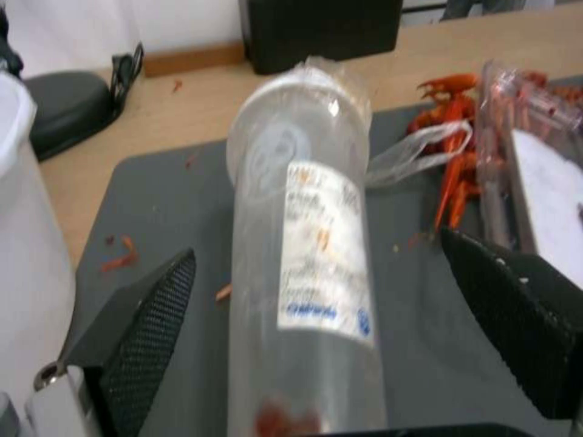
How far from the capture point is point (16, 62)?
1.012ft

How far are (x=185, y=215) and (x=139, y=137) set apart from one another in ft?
0.448

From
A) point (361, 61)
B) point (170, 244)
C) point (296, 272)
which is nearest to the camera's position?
point (296, 272)

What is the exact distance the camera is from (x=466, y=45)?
463 mm

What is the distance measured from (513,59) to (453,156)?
0.306 meters

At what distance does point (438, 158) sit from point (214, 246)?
0.184 m

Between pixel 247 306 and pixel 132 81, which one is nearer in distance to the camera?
pixel 247 306

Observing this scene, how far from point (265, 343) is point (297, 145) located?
0.250 feet

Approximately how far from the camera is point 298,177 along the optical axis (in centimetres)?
14.1

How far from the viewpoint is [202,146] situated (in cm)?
30.9

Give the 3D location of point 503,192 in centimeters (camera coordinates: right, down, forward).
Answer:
(14.7, -1.6, 20.2)

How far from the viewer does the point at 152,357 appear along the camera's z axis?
0.090 meters

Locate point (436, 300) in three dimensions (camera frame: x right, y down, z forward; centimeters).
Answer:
(9.1, 3.6, 18.5)

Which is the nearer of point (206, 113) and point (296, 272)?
point (296, 272)

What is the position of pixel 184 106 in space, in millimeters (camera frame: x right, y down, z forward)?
(-133, -110, 372)

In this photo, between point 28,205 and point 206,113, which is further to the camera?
point 206,113

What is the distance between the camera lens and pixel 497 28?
1.654ft

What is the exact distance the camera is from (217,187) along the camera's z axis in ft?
0.873

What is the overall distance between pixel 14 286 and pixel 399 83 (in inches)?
15.83

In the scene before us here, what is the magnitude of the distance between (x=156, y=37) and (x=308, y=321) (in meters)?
0.444

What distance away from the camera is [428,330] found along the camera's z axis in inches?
6.83

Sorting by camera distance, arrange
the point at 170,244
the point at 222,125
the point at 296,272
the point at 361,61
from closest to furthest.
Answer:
the point at 296,272 → the point at 170,244 → the point at 222,125 → the point at 361,61

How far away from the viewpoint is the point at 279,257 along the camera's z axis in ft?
0.409
